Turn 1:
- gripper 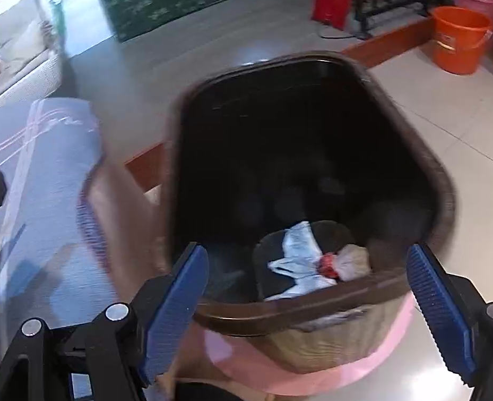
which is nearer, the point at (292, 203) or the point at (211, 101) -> the point at (211, 101)
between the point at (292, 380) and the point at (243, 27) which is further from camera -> the point at (243, 27)
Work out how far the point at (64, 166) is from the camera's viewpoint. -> 0.255 m
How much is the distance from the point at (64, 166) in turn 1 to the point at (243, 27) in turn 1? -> 1.674 m
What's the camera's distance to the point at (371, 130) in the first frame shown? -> 0.301 m
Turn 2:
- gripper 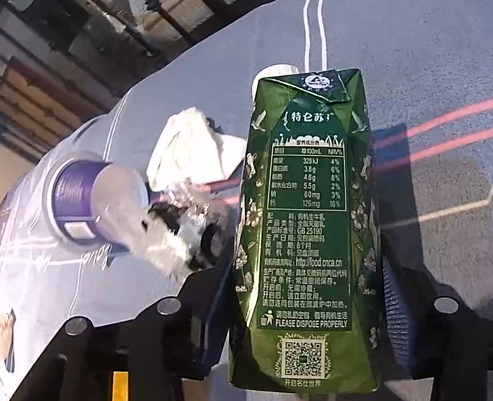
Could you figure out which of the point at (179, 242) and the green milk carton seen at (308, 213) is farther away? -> the point at (179, 242)
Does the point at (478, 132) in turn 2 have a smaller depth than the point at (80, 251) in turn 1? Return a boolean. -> true
